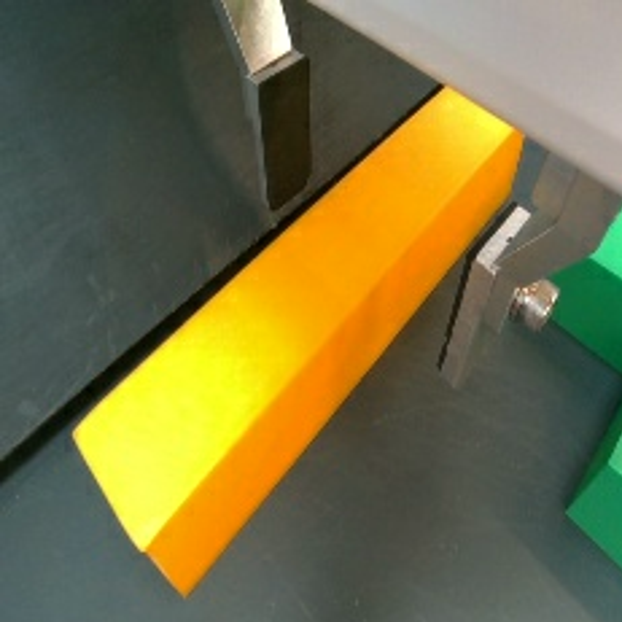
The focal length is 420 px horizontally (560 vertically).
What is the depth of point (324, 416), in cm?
15.3
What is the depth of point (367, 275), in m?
0.141
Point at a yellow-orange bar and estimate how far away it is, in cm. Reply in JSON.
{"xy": [184, 451], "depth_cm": 11.4}
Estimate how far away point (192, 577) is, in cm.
12.7
